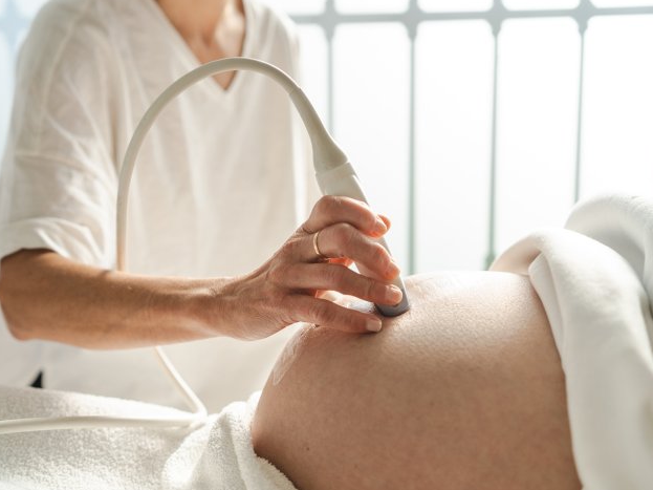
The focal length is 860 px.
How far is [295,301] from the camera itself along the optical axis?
2.56 feet

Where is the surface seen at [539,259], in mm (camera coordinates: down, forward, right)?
(14, 816, 200)

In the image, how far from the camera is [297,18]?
5.93 feet

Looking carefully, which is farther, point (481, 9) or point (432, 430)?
point (481, 9)

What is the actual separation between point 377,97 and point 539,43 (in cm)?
35

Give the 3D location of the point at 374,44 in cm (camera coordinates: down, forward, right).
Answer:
(-44, 187, 10)

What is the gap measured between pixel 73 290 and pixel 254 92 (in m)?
0.52

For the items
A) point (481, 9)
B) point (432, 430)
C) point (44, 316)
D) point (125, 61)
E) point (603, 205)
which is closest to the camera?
point (432, 430)

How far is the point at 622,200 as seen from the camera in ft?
2.71

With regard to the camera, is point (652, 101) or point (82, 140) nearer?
point (82, 140)

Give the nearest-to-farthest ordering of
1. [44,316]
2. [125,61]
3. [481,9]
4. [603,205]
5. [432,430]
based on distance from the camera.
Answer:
[432,430] → [603,205] → [44,316] → [125,61] → [481,9]

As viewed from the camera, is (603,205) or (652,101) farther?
(652,101)

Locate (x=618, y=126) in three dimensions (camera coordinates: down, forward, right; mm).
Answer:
(-235, 1733, 580)

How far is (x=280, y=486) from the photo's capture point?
71 centimetres

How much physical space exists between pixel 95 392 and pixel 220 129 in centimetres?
46

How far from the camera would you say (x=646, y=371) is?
0.59 meters

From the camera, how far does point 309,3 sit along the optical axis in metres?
1.90

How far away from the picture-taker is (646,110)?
1717mm

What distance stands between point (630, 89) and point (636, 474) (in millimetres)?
1297

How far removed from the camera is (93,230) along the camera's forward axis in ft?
3.70

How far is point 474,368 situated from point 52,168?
654mm

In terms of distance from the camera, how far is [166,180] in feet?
4.30

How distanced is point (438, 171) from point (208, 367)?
2.48 feet
